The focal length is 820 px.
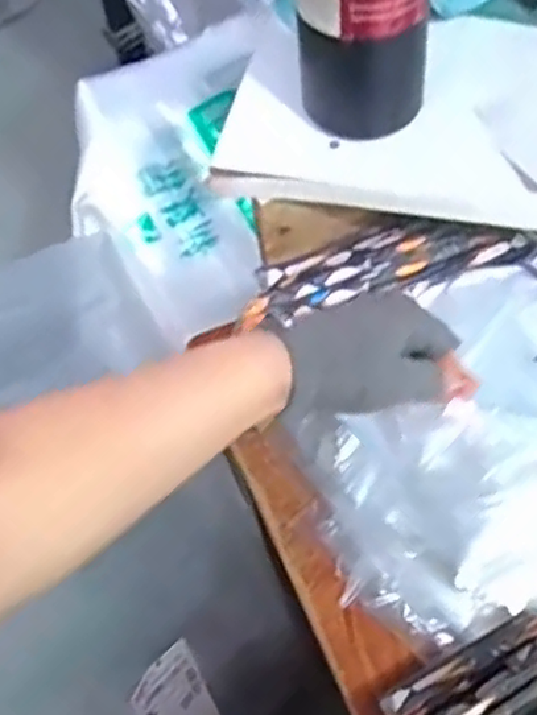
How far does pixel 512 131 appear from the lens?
56.1 centimetres

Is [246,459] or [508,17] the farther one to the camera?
[508,17]

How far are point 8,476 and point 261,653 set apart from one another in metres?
0.535

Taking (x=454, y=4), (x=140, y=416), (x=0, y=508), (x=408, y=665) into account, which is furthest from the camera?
(x=454, y=4)

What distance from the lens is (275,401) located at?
17.18 inches

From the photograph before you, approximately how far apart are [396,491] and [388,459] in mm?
21

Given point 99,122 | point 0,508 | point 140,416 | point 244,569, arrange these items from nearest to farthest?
point 0,508 < point 140,416 < point 244,569 < point 99,122

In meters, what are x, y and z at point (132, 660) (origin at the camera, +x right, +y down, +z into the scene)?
(-0.132, 0.296, 0.784)

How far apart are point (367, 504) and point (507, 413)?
0.345 feet

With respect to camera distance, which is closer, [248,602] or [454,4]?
[454,4]

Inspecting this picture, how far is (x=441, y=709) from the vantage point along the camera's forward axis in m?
0.434

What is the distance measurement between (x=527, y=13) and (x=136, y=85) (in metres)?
0.585

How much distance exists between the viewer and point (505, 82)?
59.0 centimetres

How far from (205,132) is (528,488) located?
69.8cm

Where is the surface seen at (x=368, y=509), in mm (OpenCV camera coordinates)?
(64, 98, 514)

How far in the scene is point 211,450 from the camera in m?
0.420

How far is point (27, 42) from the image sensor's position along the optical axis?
173.9 cm

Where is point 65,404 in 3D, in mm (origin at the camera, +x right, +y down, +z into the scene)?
(-90, 23, 380)

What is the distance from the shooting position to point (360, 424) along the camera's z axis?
1.721 ft

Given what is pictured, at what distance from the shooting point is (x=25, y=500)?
0.355 metres

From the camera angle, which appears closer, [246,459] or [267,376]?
[267,376]

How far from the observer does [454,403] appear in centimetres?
49.4

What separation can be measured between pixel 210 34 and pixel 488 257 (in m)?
0.668
